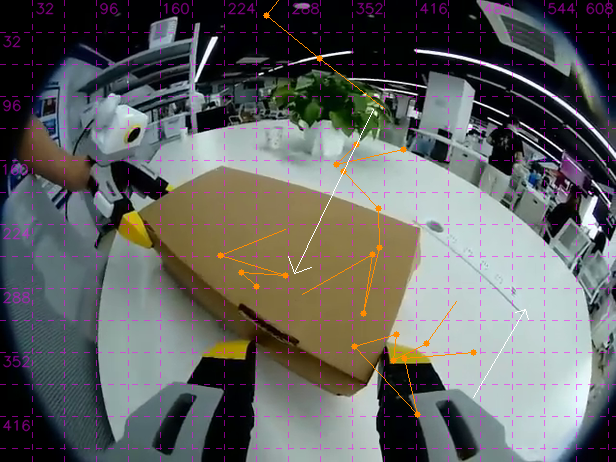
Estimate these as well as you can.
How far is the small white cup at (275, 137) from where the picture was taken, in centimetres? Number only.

65.5

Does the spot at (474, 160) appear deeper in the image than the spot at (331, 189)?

Yes.

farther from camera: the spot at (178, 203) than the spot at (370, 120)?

No.

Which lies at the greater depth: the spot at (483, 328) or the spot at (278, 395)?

spot at (483, 328)

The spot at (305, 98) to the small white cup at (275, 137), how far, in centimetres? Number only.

20.8

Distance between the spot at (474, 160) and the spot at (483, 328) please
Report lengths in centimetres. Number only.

292.3

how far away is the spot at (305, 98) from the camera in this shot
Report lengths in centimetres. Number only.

48.7

